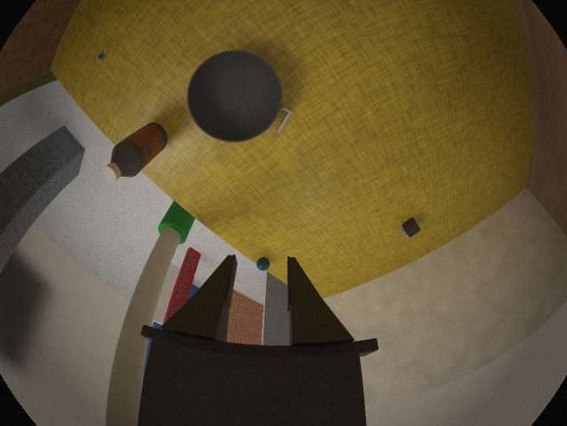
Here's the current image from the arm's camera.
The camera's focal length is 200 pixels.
Compute the depth of the ball at (x=262, y=263) in camera coordinates. Measure in cm. No need to be exact. Say it as you would aloud.

fifty-six centimetres

Compute the depth of the bottle at (x=136, y=152) in camera coordinates. Measure in cm. No need to be exact. Say it as you would aloud.

twenty-six centimetres

Compute the depth of point (x=103, y=213) in camera coordinates. Measure in cm. No need to be exact. Say it as you would aloud.

one hundred fifty-two centimetres

Compute the depth of the charger at (x=409, y=228) in camera coordinates. Measure in cm. No need to be exact. Say it as you would aloud.

forty-eight centimetres

Compute the depth of the hex key at (x=285, y=118) in camera coordinates. Measure in cm. No need to be exact. Say it as you would aloud.

thirty-three centimetres

